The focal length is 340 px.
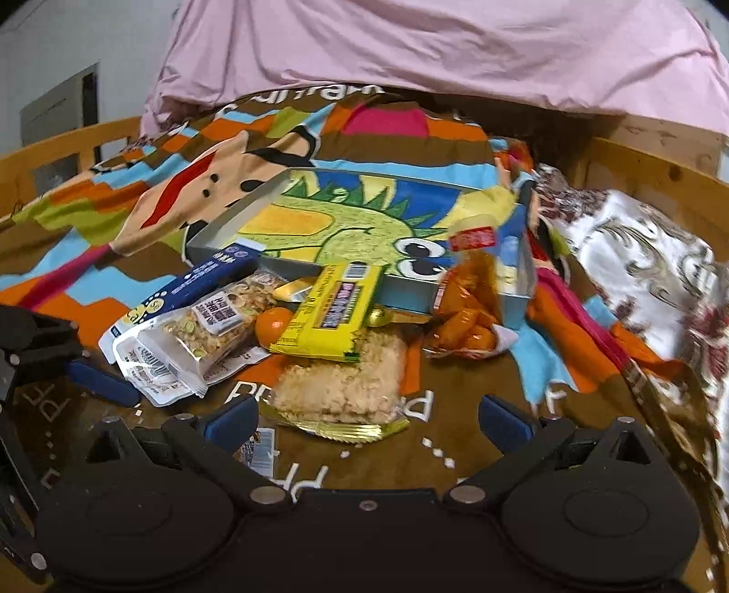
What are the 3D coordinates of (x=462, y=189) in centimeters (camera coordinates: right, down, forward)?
(13.3, -17.7, 44.7)

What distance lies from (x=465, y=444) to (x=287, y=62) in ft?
2.734

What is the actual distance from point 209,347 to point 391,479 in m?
0.132

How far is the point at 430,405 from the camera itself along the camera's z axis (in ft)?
0.617

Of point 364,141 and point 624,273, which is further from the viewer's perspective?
point 364,141

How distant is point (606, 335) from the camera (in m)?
0.198

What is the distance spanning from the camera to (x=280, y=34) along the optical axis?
0.626 metres

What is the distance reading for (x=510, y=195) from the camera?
0.415m

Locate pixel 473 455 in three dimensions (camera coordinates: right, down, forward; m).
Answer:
(0.056, 0.074, 0.165)

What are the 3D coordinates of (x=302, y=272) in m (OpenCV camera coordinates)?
(-0.057, -0.037, 0.294)

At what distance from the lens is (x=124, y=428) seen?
7.0 centimetres

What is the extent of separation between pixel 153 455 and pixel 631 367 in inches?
9.39

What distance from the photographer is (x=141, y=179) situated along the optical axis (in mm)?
432

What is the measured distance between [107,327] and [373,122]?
525mm

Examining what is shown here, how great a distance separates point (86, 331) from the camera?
22.3 cm

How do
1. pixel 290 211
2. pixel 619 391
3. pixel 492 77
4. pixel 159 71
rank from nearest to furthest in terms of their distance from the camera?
pixel 619 391, pixel 290 211, pixel 492 77, pixel 159 71

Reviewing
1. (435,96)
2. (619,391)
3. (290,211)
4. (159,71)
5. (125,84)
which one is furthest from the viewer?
(125,84)

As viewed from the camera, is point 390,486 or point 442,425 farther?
point 442,425

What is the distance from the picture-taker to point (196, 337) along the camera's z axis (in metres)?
0.193

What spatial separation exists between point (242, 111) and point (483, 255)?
1.998 ft

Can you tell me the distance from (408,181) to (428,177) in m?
0.048

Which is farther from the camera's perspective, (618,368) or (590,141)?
(590,141)

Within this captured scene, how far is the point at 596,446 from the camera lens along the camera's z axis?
6.6 centimetres
